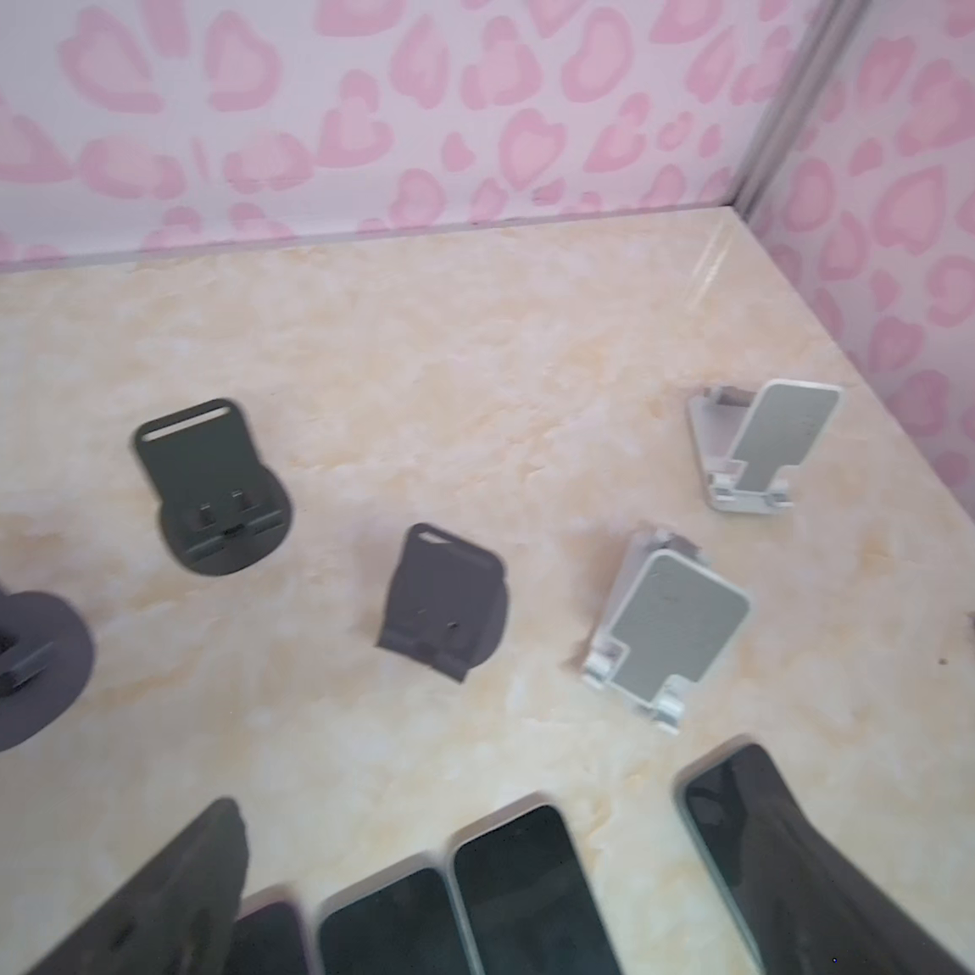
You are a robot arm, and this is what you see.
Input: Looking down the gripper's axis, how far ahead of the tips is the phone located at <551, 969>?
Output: 10.1 cm
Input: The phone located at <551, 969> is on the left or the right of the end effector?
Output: Right
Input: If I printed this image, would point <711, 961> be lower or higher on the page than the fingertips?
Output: Lower
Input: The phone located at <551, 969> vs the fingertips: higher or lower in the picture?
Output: Lower
